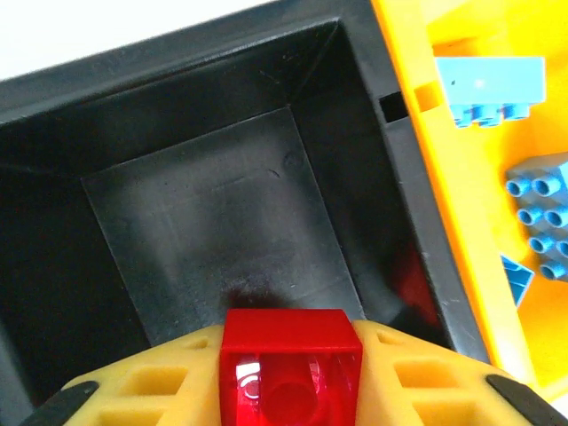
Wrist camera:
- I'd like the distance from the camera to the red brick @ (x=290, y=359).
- It's 3.1 in away.
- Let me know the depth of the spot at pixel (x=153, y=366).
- Depth: 2.8 in.
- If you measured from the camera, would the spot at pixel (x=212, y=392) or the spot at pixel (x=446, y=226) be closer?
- The spot at pixel (x=212, y=392), it seems.
